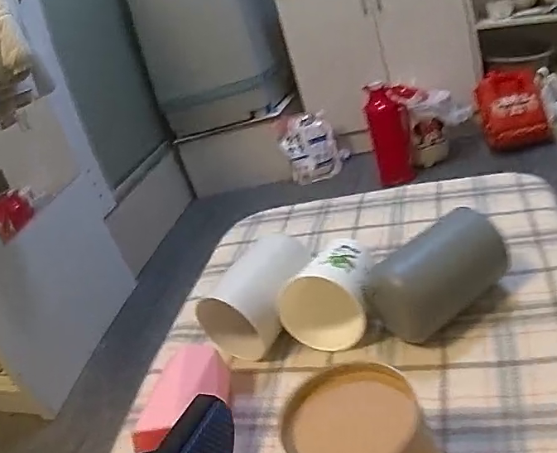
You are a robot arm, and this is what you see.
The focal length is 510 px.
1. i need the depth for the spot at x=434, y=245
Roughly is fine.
0.4 m
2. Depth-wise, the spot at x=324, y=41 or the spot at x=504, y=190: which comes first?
The spot at x=504, y=190
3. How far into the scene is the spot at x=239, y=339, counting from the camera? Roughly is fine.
0.4 m
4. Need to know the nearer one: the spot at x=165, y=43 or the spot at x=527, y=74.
The spot at x=527, y=74
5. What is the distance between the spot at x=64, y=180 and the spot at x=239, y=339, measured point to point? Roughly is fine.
1.3 m
